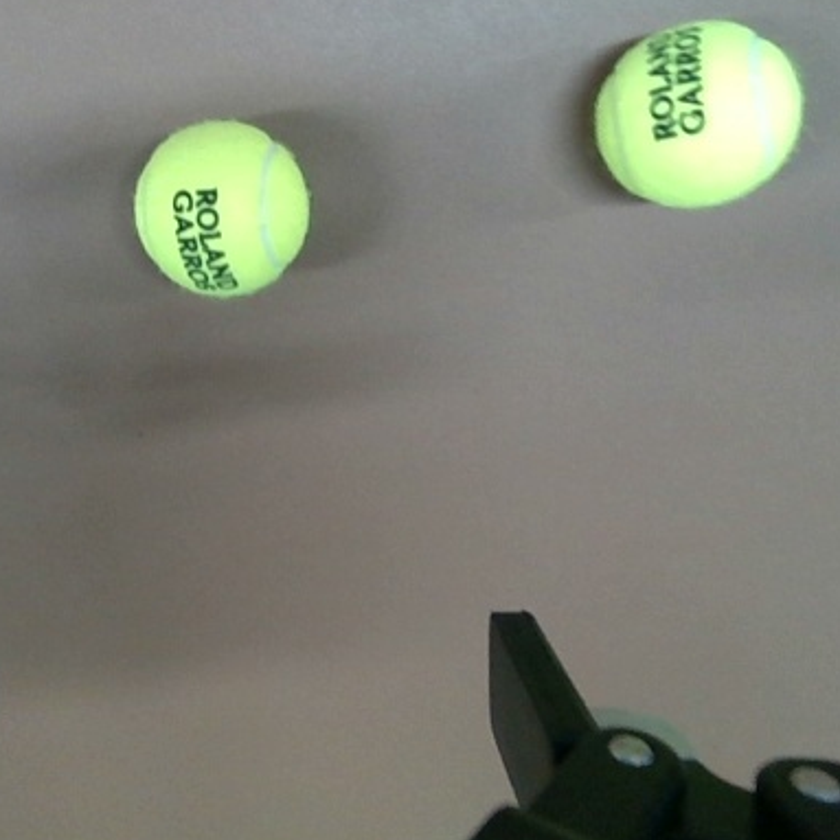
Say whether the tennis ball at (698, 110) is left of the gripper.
no
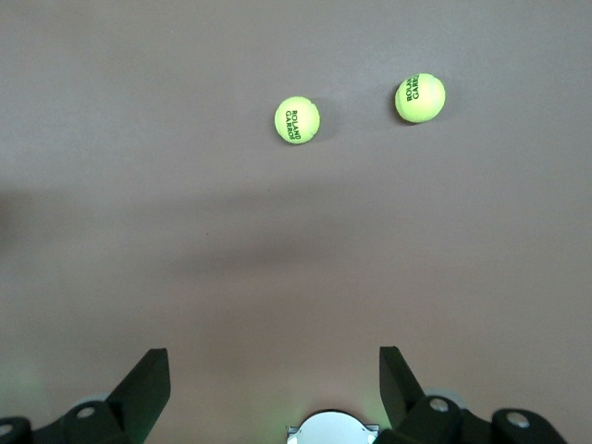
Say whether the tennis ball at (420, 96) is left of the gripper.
no
